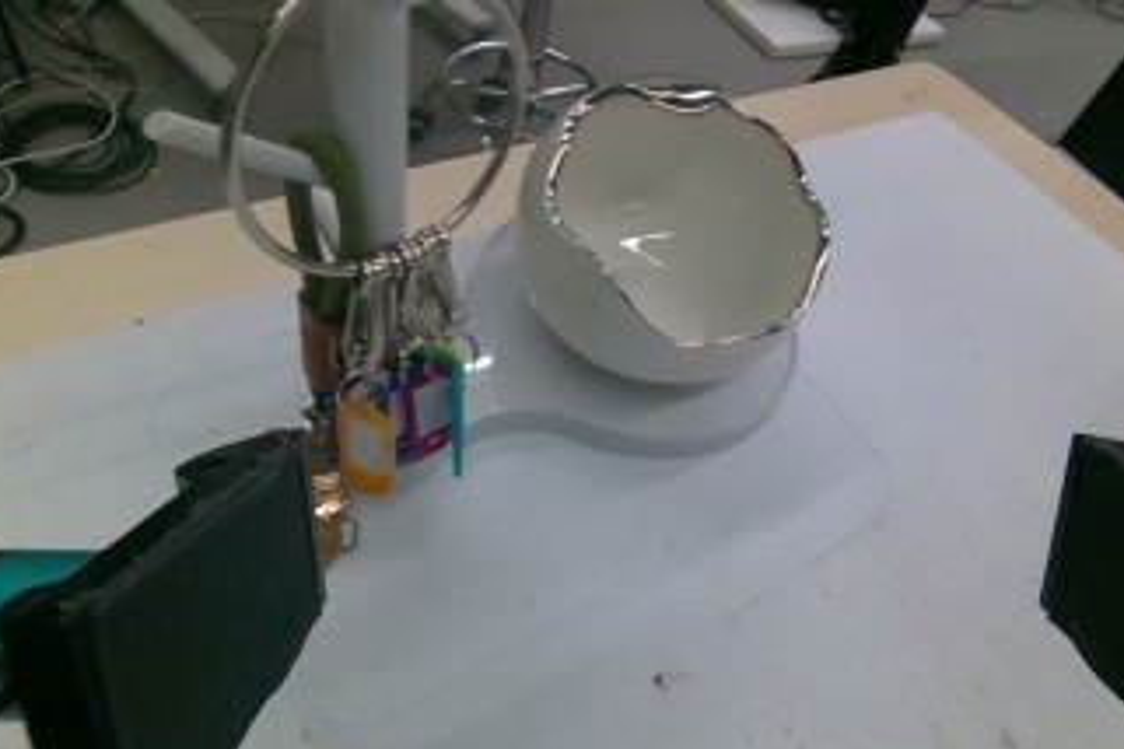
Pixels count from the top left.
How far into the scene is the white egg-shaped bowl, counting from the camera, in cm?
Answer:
37.2
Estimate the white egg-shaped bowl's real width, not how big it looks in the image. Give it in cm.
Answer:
13.5
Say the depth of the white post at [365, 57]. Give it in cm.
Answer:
18.2
